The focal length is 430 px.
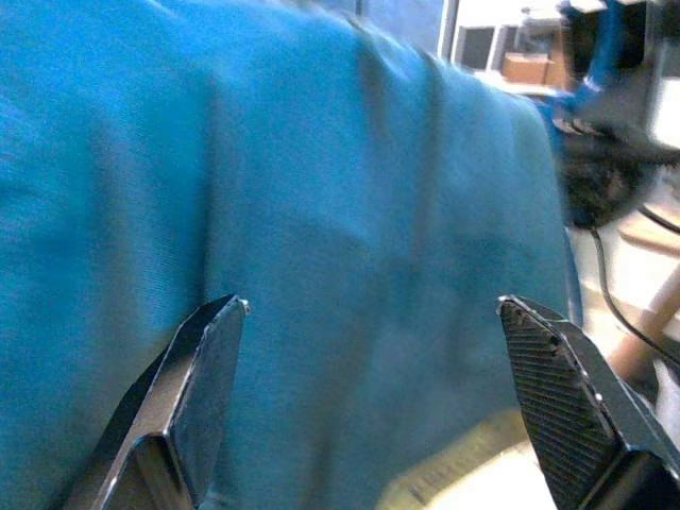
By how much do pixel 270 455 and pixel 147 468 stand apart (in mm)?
57

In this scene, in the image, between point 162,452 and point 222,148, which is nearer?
point 162,452

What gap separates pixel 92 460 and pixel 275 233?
0.214 ft

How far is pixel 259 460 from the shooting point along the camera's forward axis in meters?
0.114

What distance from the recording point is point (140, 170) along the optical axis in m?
0.096

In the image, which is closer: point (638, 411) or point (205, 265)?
point (638, 411)

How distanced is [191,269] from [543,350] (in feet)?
0.260

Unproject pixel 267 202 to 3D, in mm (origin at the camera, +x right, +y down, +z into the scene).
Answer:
(-20, -13, 112)

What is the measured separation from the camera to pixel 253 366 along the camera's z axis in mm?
111

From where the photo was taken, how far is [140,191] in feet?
0.317

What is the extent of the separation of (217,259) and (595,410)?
0.273ft

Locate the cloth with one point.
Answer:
(351, 213)

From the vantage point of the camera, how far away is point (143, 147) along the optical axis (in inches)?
3.74

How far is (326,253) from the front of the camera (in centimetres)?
11.6

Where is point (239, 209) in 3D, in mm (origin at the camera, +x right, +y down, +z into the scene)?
(-26, -11, 109)

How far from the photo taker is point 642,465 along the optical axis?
63mm

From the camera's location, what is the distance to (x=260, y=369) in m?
0.111
